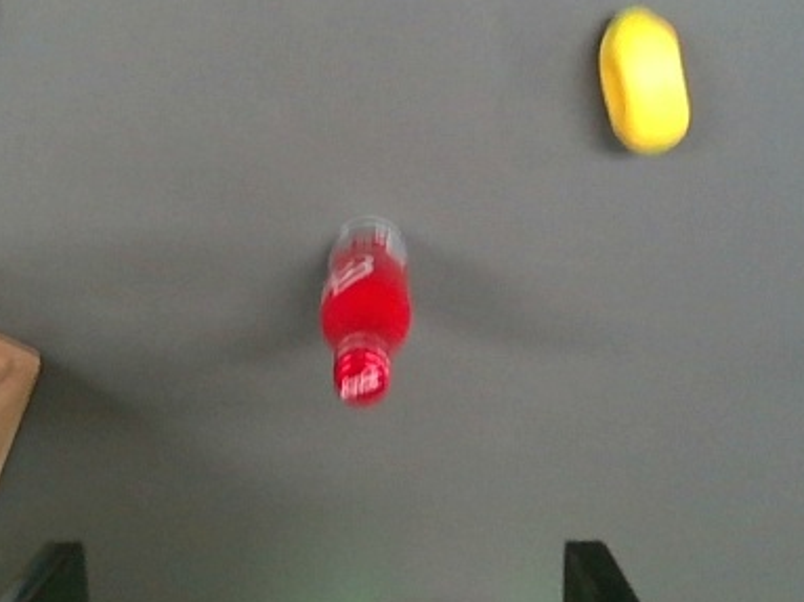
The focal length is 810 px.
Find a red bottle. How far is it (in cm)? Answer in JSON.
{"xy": [364, 305], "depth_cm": 43.2}
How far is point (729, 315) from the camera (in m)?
0.575
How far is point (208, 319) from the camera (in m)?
0.577
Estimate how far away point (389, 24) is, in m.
0.509
